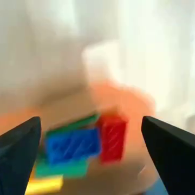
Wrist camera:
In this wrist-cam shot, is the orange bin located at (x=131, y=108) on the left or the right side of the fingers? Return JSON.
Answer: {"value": "right"}
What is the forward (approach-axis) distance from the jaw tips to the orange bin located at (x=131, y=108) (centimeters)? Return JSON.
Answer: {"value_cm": 12.3}
